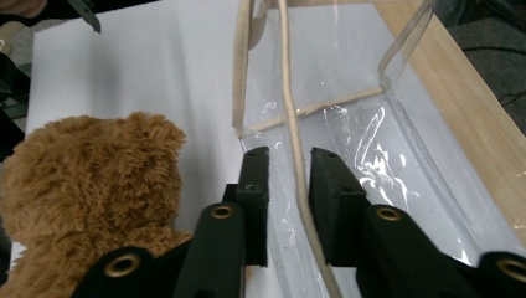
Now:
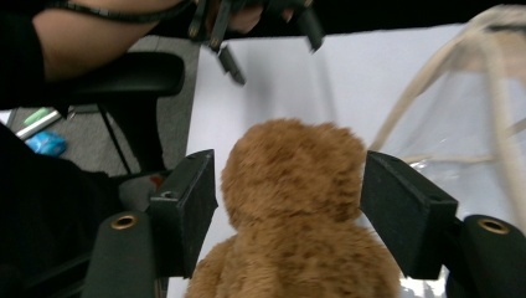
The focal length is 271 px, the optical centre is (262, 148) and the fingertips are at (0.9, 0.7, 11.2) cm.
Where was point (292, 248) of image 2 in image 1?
[49, 281]
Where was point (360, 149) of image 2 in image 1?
[171, 138]
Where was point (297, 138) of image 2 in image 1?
[69, 144]
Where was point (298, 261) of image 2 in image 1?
[50, 296]
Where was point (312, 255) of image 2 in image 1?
[68, 285]
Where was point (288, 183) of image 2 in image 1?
[49, 203]
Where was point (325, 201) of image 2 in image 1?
[104, 214]
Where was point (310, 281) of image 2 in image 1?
out of view
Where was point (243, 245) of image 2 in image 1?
[10, 282]
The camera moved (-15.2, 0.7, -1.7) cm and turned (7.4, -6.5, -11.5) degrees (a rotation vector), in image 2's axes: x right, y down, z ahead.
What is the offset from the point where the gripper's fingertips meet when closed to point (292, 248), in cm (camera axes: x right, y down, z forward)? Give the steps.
Match in image 1: (49, 281)
Lens distortion: small
Without the rotation = (49, 281) rotated by (-7.4, 6.5, 11.5) degrees = (60, 271)
Shift in x = 60 − 292 = -232 px
Pixels from centre = 60 − 262 = -202 px
Depth = (focal length × move right − pixels from centre × move ahead) ÷ shift = (271 × (-15.2) − (-202) × (-1.7)) ÷ (-232) = (-4119.2 − 343.4) ÷ (-232) = -4462.6 ÷ (-232) = 19.2 cm
Right of the camera = (x − centre x) × depth ÷ focal length = (292 − 262) × 19.2 ÷ 271 = 2.1 cm
Down from the camera = (y − centre y) × depth ÷ focal length = (248 − 148) × 19.2 ÷ 271 = 7.1 cm
Offset = (right, down, depth) − fingertips = (2.1, 7.1, 19.2) − (0.9, 0.7, 11.2) = (1.2, 6.4, 8.0) cm
Would the fingertips close on that exact spot? no
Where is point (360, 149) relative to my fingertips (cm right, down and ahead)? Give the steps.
Match in image 1: (171, 138)
Lens distortion: small
Without the rotation = (171, 138) rotated by (-7.4, 6.5, 11.5) degrees = (204, 158)
Shift in x = 204 − 360 = -156 px
Pixels from centre = 204 − 262 = -58 px
Depth = (focal length × move right − pixels from centre × move ahead) ÷ shift = (271 × (-15.2) − (-58) × (-1.7)) ÷ (-156) = (-4119.2 − 98.6) ÷ (-156) = -4217.8 ÷ (-156) = 27.0 cm
Right of the camera = (x − centre x) × depth ÷ focal length = (360 − 262) × 27.0 ÷ 271 = 9.8 cm
Down from the camera = (y − centre y) × depth ÷ focal length = (149 − 148) × 27.0 ÷ 271 = 0.1 cm
Offset = (right, down, depth) − fingertips = (9.8, 0.1, 27.0) − (0.9, 0.7, 11.2) = (8.9, -0.6, 15.8) cm
Would the fingertips close on that exact spot? no
